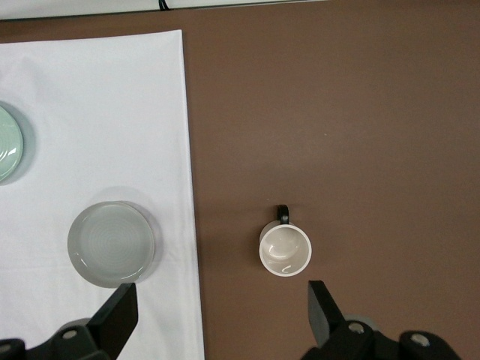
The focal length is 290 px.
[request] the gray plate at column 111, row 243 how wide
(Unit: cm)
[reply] approx. 18.8 centimetres
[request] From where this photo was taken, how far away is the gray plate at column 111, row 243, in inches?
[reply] approx. 24.1 inches
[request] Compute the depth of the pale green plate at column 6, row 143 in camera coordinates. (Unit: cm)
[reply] approx. 60.9 centimetres
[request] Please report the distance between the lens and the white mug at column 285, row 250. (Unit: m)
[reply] approx. 0.601 metres
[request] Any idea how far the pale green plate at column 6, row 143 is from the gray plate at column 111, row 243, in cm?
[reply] approx. 30.7 centimetres
